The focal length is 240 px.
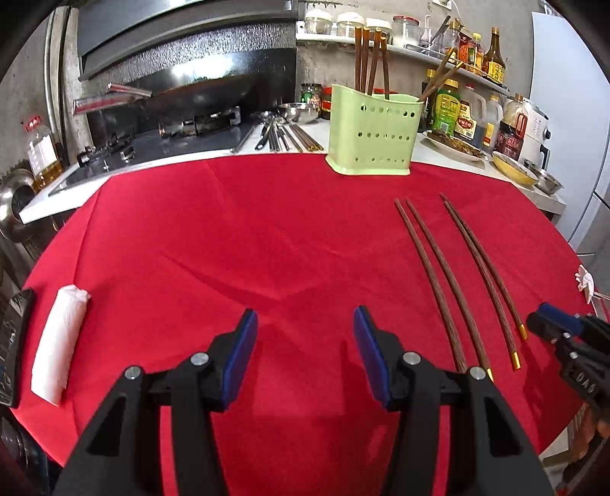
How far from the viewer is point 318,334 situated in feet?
0.53

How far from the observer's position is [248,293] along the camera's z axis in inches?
7.31

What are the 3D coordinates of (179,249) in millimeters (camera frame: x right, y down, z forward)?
(-129, -8, 220)

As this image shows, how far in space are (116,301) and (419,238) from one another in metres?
0.32

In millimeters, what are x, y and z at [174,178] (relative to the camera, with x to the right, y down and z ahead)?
(-223, -135, 344)

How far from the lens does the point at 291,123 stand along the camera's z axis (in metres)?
0.61

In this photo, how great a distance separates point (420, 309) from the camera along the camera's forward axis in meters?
0.18

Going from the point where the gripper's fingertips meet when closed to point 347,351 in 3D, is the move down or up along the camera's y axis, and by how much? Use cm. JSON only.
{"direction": "down", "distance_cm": 3.0}

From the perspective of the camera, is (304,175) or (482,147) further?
(482,147)

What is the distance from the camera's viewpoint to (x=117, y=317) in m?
0.16

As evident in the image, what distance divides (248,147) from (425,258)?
408 millimetres

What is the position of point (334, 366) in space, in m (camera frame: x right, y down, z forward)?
(0.020, 0.072, 0.144)

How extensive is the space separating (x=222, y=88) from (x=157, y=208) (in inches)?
13.68

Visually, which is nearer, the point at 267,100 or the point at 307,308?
the point at 307,308

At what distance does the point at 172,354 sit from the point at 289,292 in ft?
0.35

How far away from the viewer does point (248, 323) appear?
0.11m

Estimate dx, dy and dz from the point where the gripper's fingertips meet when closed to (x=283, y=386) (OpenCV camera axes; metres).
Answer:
(-0.013, 0.047, 0.003)

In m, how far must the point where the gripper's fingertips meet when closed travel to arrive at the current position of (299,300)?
0.05

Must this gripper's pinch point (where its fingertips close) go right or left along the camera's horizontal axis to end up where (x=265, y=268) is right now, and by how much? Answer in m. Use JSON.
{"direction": "left", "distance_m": 0.034}

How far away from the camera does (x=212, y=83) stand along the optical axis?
38.5cm

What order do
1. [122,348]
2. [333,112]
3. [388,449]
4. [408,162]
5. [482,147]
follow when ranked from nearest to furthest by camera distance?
[388,449]
[122,348]
[333,112]
[408,162]
[482,147]

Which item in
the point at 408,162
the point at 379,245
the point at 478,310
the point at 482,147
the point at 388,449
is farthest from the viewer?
the point at 482,147

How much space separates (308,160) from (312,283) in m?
0.27

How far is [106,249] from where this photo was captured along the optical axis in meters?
0.22

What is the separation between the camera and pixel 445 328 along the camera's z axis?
6.35 inches

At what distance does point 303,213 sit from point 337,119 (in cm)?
17.1

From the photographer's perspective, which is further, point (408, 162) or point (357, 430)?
point (408, 162)
